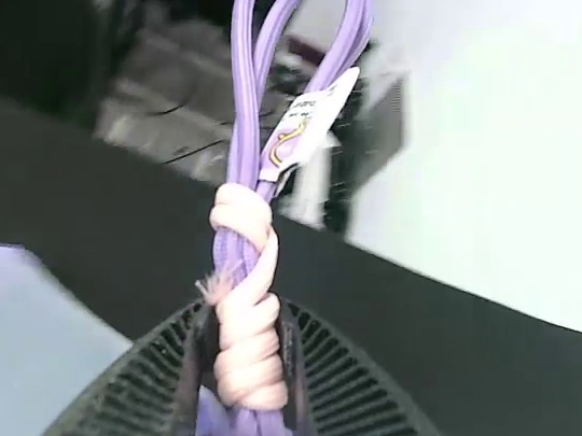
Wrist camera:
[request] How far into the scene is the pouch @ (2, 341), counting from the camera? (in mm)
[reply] about 297 mm
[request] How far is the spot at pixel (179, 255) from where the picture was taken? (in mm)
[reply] about 367 mm
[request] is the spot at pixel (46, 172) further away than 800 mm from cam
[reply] no
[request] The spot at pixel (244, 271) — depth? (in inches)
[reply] about 5.1 in
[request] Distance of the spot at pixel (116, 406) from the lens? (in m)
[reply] about 0.087 m
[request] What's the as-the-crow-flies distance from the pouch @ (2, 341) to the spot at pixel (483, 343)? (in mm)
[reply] about 386 mm
